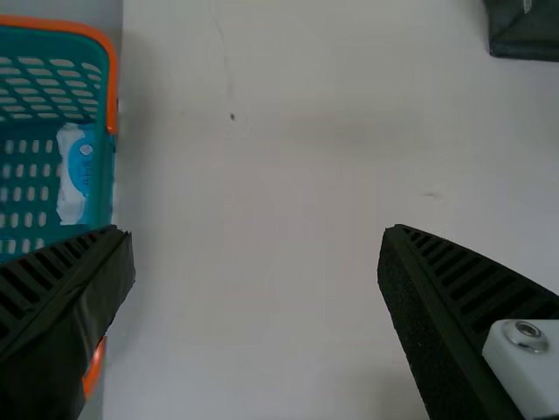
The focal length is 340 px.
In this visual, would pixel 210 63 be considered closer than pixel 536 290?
No

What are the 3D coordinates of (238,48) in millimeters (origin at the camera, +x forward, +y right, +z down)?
(423, -51, -194)

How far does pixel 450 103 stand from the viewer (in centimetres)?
44.3

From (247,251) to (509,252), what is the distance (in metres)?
0.316

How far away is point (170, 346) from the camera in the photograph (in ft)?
1.122

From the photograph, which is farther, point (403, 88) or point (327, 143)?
point (403, 88)

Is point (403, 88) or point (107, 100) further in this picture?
point (403, 88)

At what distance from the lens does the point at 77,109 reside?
0.476m

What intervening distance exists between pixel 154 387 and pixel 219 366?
6.6 cm

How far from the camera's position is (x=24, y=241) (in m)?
0.473

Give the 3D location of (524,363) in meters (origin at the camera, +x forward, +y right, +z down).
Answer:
(0.058, 0.042, 0.027)

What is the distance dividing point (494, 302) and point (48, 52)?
0.466 metres

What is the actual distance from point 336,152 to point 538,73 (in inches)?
12.55

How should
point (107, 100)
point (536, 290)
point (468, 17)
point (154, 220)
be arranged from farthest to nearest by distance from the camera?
point (468, 17) → point (154, 220) → point (107, 100) → point (536, 290)

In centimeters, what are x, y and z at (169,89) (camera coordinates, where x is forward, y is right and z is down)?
(40.0, -12.9, -13.5)

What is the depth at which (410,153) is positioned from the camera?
0.421m

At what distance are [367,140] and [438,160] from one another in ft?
0.307

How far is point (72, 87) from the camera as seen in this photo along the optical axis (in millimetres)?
430

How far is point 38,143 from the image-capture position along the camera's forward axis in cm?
50.2

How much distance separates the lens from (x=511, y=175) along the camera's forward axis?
431 mm

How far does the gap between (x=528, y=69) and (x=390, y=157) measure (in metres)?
0.250

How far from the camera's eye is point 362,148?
0.415 m

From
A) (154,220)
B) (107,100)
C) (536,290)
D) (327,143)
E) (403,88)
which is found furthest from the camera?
(403,88)
